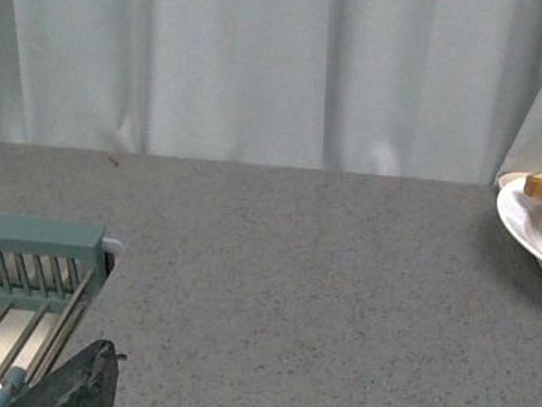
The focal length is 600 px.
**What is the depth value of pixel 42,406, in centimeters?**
That's 7.8 cm.

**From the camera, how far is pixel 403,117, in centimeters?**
Looks like 66.6 cm.

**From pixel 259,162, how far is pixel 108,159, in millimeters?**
roughly 181 mm

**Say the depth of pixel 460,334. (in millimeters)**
The camera is 461 mm from pixel 460,334.

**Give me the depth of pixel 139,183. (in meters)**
It's 0.675 m away.

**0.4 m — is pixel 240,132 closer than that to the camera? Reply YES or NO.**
NO

